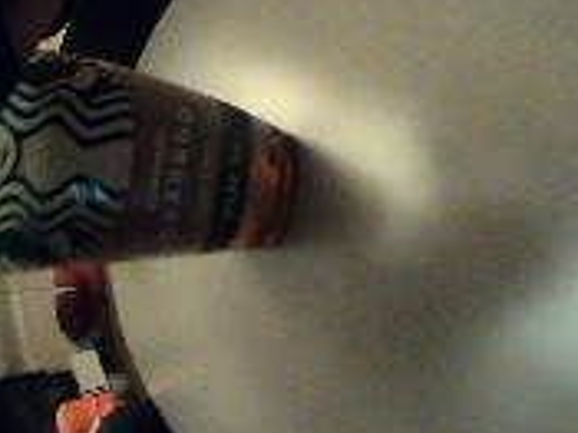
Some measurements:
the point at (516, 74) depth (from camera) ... 52 mm
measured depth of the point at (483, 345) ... 61 mm
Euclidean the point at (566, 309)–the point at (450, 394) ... 57 mm
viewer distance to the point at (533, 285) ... 50 mm
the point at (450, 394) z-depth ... 68 mm
